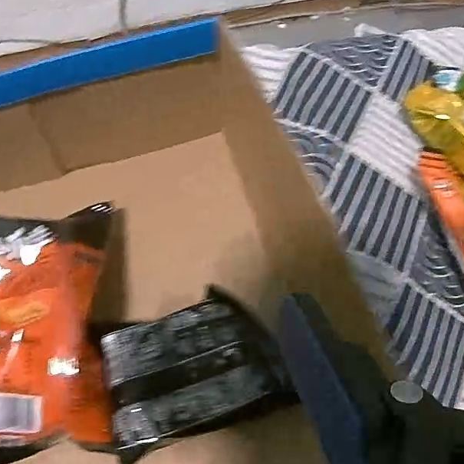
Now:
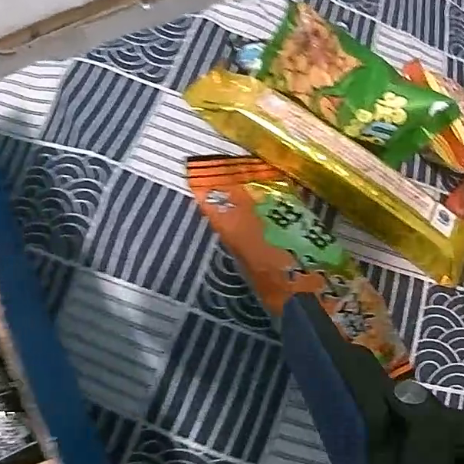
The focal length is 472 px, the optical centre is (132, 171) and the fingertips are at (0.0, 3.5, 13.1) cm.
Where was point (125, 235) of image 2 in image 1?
[354, 208]
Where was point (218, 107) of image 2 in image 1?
[432, 114]
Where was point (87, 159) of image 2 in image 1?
[318, 138]
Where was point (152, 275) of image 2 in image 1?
[378, 246]
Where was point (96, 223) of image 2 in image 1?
[328, 194]
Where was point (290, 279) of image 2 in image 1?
out of view
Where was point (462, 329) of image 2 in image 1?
out of view
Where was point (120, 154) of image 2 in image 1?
[345, 139]
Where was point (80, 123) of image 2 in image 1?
[309, 105]
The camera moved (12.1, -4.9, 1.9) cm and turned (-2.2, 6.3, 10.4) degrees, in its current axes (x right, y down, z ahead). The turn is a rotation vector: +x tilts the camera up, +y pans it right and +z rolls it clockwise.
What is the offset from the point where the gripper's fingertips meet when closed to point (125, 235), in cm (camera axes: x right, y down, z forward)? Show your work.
In image 1: (354, 208)
Lens distortion: too large to triangulate
Depth by eye ~ 28.9 cm
Right of the camera = (x - centre x) * depth / focal length = (125 - 132) * 28.9 / 472 = -0.4 cm
Down from the camera = (y - centre y) * depth / focal length = (235 - 171) * 28.9 / 472 = 3.9 cm
From the fingertips = (right, down, depth) - fingertips = (-0.4, 3.9, 28.9) - (0.0, 3.5, 13.1) = (-0.4, 0.4, 15.8) cm
Between the fingers? no
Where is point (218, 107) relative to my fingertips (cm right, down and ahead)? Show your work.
In image 1: (432, 114)
Lens distortion: too large to triangulate
Depth by eye ~ 29.8 cm
Right of the camera = (x - centre x) * depth / focal length = (218 - 132) * 29.8 / 472 = 5.4 cm
Down from the camera = (y - centre y) * depth / focal length = (107 - 171) * 29.8 / 472 = -4.0 cm
From the fingertips = (right, down, depth) - fingertips = (5.4, -4.0, 29.8) - (0.0, 3.5, 13.1) = (5.4, -7.5, 16.7) cm
Between the fingers? no
